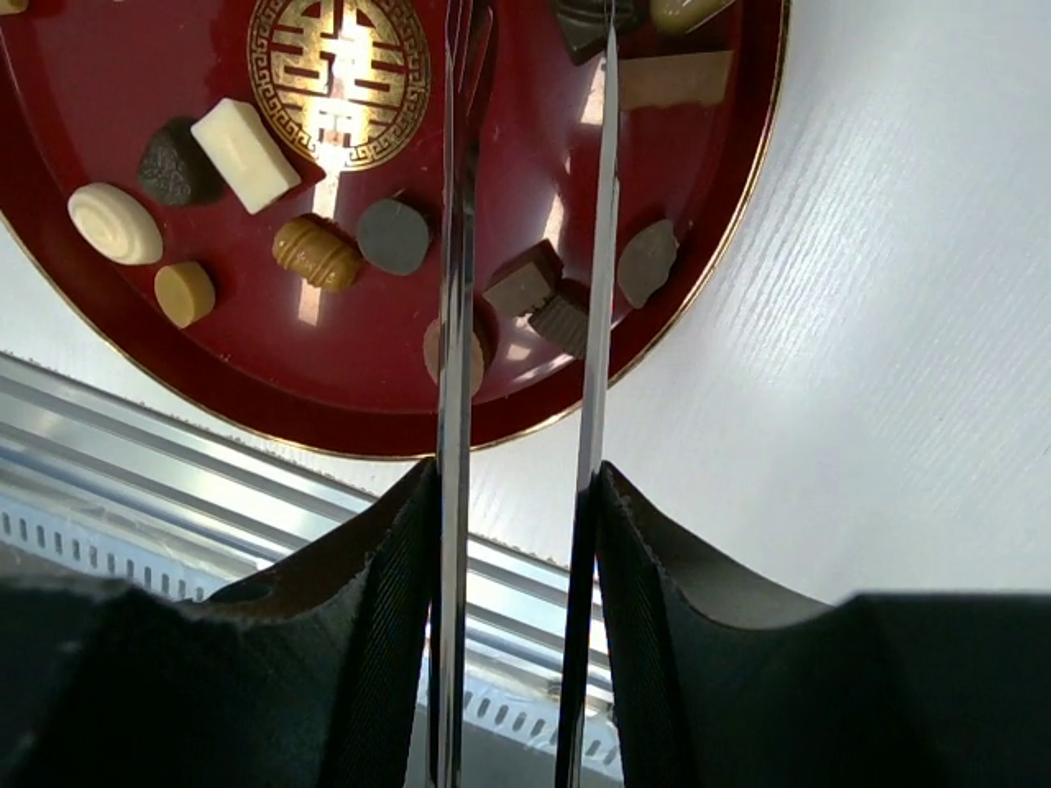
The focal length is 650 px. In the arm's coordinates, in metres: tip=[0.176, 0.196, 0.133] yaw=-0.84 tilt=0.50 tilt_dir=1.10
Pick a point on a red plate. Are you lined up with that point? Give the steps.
Red plate: pixel (325, 373)
Going straight down, the gripper lands at: (573, 334)
Gap right in the image ≈ -0.113 m
Gap up in the image ≈ -0.032 m
Image right, in the arm's axes = (cos(yaw), sin(yaw)) = (cos(-0.84), sin(-0.84)) = (0.667, -0.745)
Image up, in the arm's axes = (-sin(yaw), cos(yaw)) = (0.745, 0.667)
Move = gap right × image right + gap up × image up = -0.113 × (0.667, -0.745) + (-0.032) × (0.745, 0.667) = (-0.099, 0.063) m
Target = tip + move = (0.176, 0.196) + (-0.099, 0.063) = (0.077, 0.259) m
Length of the move = √((-0.099)² + 0.063²) = 0.117 m
Lined up (within 0.02 m)? 0.117 ≥ 0.02, so no
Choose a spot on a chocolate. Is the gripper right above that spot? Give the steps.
Chocolate: pixel (176, 171)
Going straight down, the gripper lands at: (573, 334)
Gap right in the image ≈ -0.152 m
Gap up in the image ≈ 0.056 m
Image right, in the arm's axes = (cos(yaw), sin(yaw)) = (cos(-0.84), sin(-0.84)) = (0.667, -0.745)
Image up, in the arm's axes = (-sin(yaw), cos(yaw)) = (0.745, 0.667)
Move = gap right × image right + gap up × image up = -0.152 × (0.667, -0.745) + 0.056 × (0.745, 0.667) = (-0.060, 0.151) m
Target = tip + move = (0.176, 0.196) + (-0.060, 0.151) = (0.116, 0.347) m
Length of the move = √((-0.060)² + 0.151²) = 0.162 m
Lined up (within 0.02 m)? 0.162 ≥ 0.02, so no
